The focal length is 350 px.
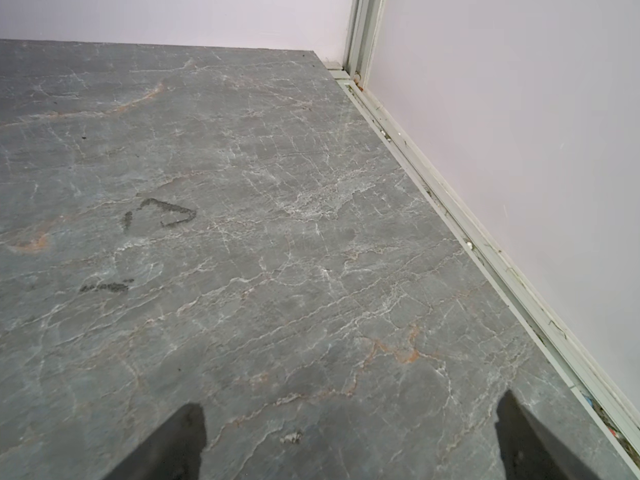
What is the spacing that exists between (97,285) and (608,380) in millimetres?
389

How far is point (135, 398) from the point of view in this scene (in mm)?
194

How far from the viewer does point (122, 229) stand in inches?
10.36

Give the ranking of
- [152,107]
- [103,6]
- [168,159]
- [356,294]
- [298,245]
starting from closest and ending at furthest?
1. [356,294]
2. [298,245]
3. [168,159]
4. [152,107]
5. [103,6]

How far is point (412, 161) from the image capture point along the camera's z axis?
1.330 feet

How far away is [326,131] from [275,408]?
10.88 inches

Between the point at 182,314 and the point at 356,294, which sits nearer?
the point at 182,314

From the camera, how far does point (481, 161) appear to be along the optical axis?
0.363 metres

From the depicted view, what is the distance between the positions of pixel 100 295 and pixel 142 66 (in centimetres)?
29.7

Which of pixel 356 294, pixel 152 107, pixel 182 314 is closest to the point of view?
pixel 182 314

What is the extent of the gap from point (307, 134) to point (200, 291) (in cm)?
20.6

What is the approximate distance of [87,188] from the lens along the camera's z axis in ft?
0.927

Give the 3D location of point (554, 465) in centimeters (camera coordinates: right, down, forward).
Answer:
(4.6, 4.2, 6.6)

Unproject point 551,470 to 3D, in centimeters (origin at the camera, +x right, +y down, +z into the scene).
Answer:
(4.6, 4.2, 6.5)

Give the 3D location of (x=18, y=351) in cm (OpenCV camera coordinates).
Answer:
(-16.0, 5.5, 20.2)

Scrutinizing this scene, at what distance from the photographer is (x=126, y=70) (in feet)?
1.326

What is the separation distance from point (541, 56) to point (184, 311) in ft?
1.112

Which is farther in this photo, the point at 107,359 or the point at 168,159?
the point at 168,159

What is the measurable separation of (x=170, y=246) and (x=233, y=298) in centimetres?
6.3

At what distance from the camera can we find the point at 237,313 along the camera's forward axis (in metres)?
0.231

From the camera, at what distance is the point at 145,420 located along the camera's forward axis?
18.8 cm

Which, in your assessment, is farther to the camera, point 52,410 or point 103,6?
point 103,6

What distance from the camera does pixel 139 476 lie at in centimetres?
8.1
